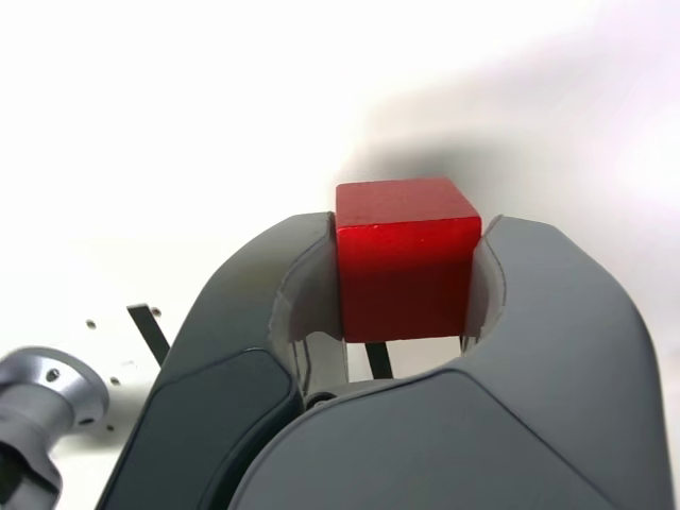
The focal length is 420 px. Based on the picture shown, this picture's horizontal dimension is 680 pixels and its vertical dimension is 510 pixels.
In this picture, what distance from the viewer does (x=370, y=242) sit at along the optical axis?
108 mm

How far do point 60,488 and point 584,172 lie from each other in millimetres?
483

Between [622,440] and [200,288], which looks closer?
[622,440]

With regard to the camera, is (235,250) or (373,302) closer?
(373,302)

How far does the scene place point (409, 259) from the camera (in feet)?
0.36

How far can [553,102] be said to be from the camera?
0.26m

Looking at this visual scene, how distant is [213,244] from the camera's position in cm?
31.9

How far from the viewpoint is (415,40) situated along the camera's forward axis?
0.25 m

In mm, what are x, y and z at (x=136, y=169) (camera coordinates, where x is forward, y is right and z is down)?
(294, -143, -61)

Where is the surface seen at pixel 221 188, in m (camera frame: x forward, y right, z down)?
(0.297, -0.083, -0.048)

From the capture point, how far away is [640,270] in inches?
12.18

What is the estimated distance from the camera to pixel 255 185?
29.5cm

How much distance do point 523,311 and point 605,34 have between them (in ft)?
0.82

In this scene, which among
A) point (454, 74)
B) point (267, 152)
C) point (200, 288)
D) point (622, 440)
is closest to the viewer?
point (622, 440)

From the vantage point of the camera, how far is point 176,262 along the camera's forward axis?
32.8 centimetres

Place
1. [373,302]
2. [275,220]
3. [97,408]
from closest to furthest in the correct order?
[373,302], [275,220], [97,408]

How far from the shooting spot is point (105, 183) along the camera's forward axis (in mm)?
300

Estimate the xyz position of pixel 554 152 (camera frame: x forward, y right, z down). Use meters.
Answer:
(0.272, 0.144, -0.068)

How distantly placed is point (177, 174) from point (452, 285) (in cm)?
24.1

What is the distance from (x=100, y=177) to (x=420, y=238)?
27.7 centimetres

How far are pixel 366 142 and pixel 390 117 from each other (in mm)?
23

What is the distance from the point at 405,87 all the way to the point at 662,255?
0.23 metres

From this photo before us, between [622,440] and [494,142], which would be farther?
[494,142]
